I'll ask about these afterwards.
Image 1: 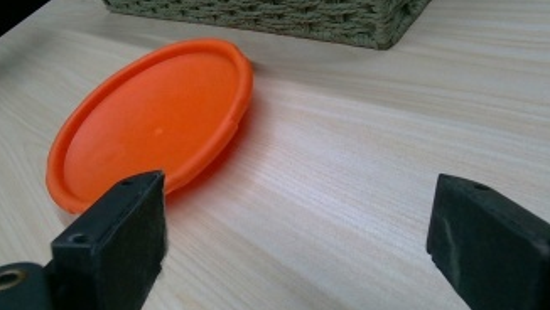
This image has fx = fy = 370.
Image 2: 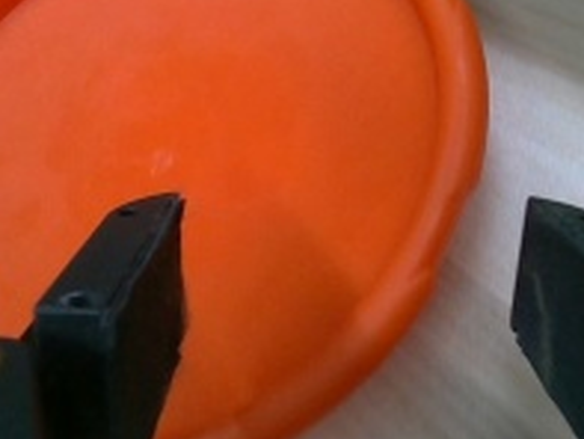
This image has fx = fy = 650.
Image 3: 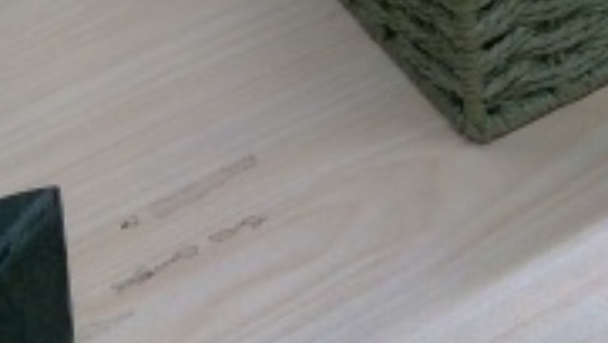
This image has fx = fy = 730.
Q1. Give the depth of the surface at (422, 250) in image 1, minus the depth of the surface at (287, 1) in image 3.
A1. -0.166 m

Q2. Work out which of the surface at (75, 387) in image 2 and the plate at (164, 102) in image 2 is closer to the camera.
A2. the surface at (75, 387) in image 2

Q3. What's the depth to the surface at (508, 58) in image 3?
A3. about 0.211 m

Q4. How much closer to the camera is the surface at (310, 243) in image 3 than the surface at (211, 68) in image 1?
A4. 0.037 m

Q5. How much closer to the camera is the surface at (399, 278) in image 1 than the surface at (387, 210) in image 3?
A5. 0.084 m

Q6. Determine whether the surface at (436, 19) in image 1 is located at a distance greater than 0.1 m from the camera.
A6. yes

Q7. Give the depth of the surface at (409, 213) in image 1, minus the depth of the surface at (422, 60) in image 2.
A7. 0.024 m

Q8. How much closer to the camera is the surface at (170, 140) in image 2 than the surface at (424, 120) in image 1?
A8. 0.029 m

